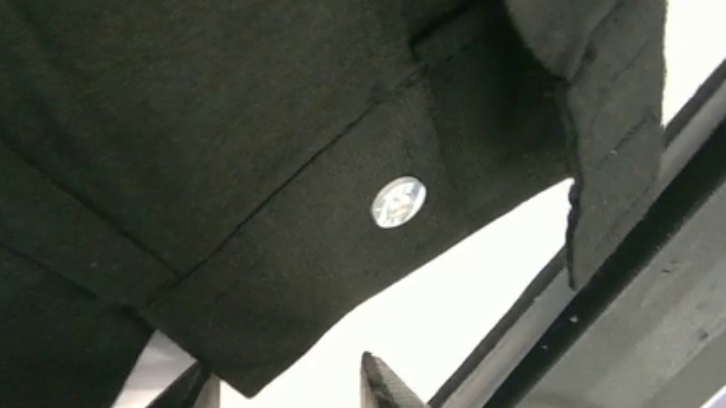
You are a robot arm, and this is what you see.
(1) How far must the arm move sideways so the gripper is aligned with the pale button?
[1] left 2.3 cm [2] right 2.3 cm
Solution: [2] right 2.3 cm
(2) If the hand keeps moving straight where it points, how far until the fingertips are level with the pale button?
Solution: 1.6 cm
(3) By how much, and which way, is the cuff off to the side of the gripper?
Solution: right 0.3 cm
